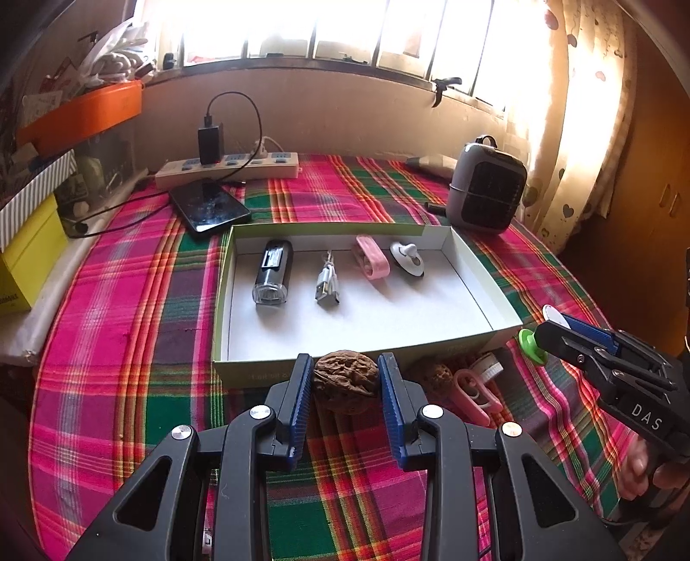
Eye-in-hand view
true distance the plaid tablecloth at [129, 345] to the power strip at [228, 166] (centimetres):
33
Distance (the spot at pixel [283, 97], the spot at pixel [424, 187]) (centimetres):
35
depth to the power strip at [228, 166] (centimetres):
37
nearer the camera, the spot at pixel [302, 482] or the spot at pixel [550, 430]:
spot at pixel [302, 482]
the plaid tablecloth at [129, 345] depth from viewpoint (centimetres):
16
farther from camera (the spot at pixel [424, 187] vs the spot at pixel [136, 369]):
spot at pixel [424, 187]
